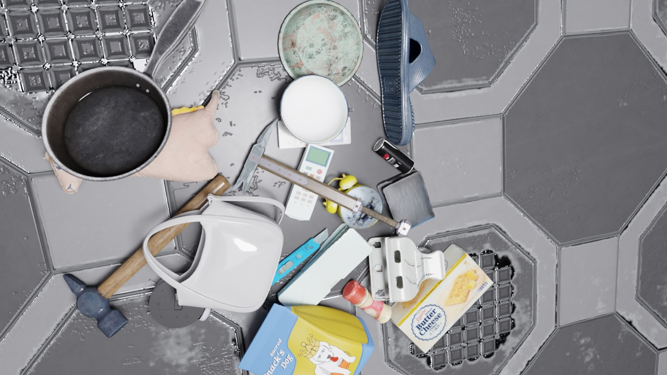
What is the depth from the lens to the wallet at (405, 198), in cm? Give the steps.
Opposite edges: (397, 175), (418, 225)
Actual size across the view: about 10.8 cm
Size in pixels = sqrt((418 - 397)^2 + (225 - 175)^2) = 54 px
Focal length: about 480 px
Distance = focal length * actual size / size in pixels = 480 * 10.8 / 54 = 96.0 cm
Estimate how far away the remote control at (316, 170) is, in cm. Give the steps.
Opposite edges: (321, 146), (296, 219)
Actual size across the view: about 14.4 cm
Size in pixels = sqrt((321 - 296)^2 + (219 - 146)^2) = 77 px
Distance = focal length * actual size / size in pixels = 480 * 14.4 / 77 = 89.8 cm
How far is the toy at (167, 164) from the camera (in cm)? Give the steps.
Opposite edges: (45, 158), (220, 95)
Actual size across the view: about 30.2 cm
Size in pixels = sqrt((220 - 45)^2 + (158 - 95)^2) = 186 px
Distance = focal length * actual size / size in pixels = 480 * 30.2 / 186 = 77.9 cm
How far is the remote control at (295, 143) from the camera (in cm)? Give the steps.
Opposite edges: (277, 134), (351, 132)
Actual size across the view: about 13.4 cm
Size in pixels = sqrt((351 - 277)^2 + (134 - 132)^2) = 74 px
Distance = focal length * actual size / size in pixels = 480 * 13.4 / 74 = 86.9 cm
